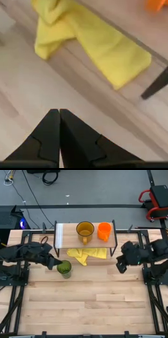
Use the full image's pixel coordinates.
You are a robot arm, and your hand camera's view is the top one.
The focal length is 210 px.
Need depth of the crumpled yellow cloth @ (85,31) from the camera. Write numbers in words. Seventeen inches
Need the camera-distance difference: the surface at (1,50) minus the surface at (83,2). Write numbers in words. Five inches
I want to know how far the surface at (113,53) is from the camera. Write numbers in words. Seventeen inches
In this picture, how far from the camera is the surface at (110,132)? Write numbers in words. Fifteen inches
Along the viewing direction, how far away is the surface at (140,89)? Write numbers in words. Sixteen inches
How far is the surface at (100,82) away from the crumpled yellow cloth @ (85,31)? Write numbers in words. Four inches
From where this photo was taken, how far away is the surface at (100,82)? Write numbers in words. Sixteen inches
